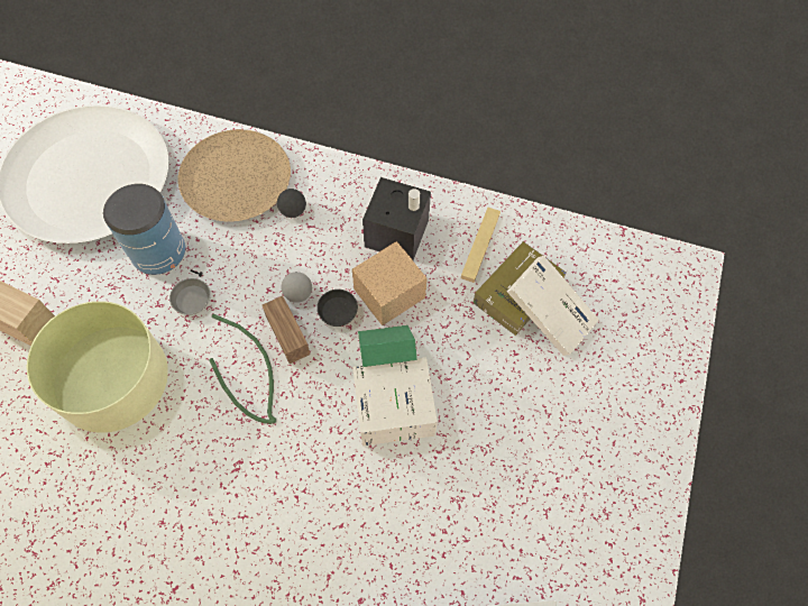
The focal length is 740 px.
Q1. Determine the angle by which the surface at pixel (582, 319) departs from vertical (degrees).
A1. 63°

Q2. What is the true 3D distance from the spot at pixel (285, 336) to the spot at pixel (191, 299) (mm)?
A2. 150 millimeters

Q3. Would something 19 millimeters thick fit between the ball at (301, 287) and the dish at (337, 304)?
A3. No

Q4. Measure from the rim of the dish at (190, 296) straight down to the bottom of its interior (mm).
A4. 10 millimeters

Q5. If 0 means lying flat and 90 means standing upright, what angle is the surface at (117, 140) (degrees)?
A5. 0°

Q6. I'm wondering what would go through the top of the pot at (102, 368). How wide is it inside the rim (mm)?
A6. 136 millimeters

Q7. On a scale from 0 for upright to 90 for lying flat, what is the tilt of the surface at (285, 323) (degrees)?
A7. 90°

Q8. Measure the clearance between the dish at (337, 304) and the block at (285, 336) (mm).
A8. 30 millimeters

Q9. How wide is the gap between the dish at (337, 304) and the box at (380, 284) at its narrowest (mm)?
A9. 9 millimeters

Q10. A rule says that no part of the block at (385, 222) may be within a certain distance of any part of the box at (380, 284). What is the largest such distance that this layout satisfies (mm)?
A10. 9 millimeters

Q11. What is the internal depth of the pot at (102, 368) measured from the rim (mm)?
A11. 72 millimeters

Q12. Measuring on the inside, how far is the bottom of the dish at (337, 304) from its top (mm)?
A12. 12 millimeters

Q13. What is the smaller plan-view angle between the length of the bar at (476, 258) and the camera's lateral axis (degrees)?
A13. 69°

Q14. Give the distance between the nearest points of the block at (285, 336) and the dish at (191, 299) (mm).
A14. 74 millimeters

